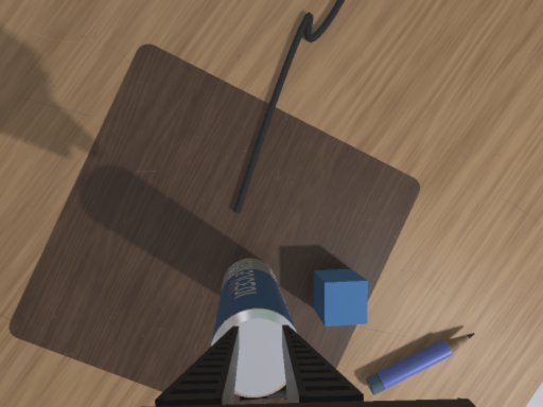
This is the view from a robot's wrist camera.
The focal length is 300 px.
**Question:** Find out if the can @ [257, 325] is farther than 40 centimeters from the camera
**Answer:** No.

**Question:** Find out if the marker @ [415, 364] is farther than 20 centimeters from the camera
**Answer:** Yes.

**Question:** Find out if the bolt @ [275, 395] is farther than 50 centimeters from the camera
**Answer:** No.

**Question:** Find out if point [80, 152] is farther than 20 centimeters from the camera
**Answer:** Yes.

